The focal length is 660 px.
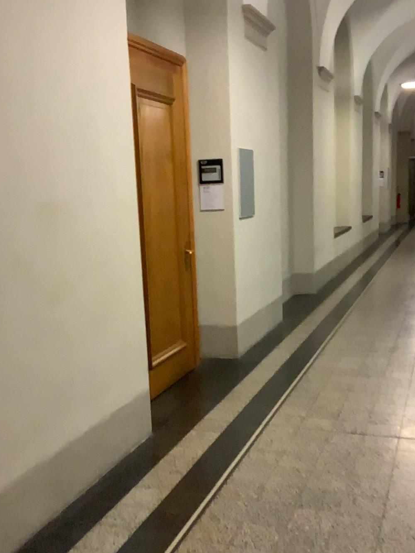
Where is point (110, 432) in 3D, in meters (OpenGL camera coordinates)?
(-0.54, -0.87, -3.68)

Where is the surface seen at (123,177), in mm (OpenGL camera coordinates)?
(-463, 540, -3661)

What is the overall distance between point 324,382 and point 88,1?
9.98 feet

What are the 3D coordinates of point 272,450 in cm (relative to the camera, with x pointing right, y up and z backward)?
(37, -100, -379)

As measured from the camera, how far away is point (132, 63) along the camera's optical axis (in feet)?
15.3

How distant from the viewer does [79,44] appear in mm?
3385

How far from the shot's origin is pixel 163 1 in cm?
499

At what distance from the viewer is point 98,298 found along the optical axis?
3.52 meters

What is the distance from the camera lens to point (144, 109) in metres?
4.70

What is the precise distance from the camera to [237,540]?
2836mm

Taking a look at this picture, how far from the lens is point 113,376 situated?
3.69m

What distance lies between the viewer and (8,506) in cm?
279

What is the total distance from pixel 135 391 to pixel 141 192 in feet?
4.91

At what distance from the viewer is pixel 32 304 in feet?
9.77

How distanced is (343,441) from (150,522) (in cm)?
136

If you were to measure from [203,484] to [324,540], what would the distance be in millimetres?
797

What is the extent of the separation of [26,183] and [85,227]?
1.77 feet
